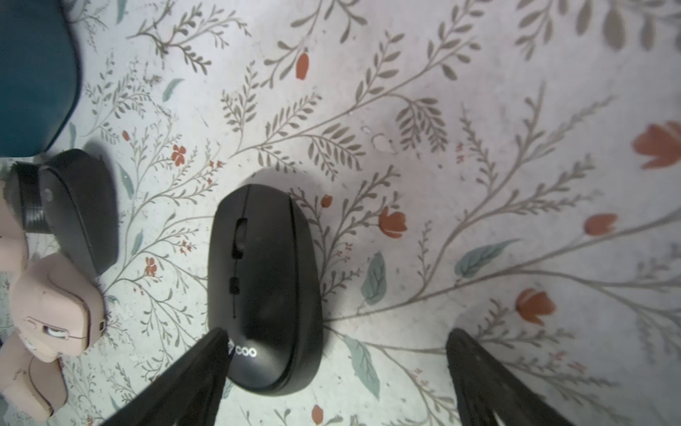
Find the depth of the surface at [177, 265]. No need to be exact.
It's 0.17 m away.
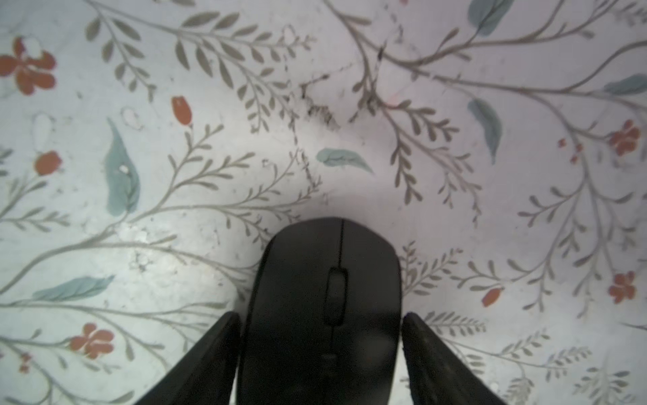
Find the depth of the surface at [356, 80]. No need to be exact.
It's 0.09 m away.
